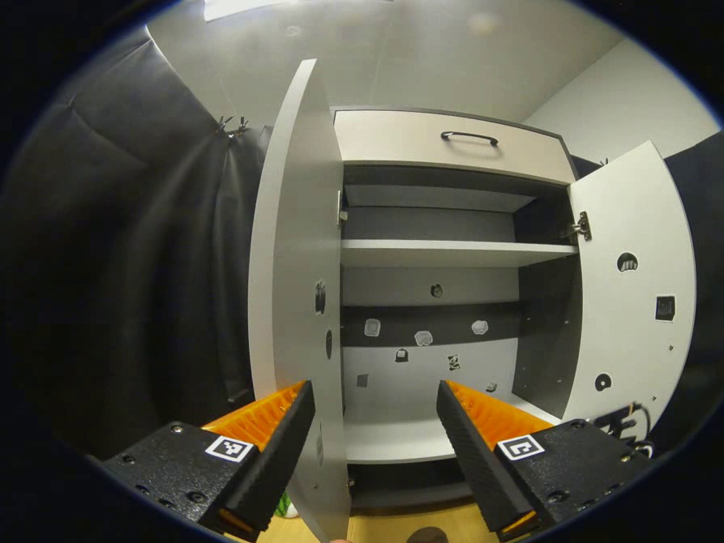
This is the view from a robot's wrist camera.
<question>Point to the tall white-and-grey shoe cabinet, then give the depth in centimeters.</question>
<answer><452, 254>, 47 centimetres</answer>
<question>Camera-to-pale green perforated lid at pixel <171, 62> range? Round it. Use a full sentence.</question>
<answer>I can't see the pale green perforated lid here.</answer>
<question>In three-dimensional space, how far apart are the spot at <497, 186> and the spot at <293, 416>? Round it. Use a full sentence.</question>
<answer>As the crow flies, the spot at <497, 186> to the spot at <293, 416> is 59 centimetres.</answer>
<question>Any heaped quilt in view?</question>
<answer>No</answer>
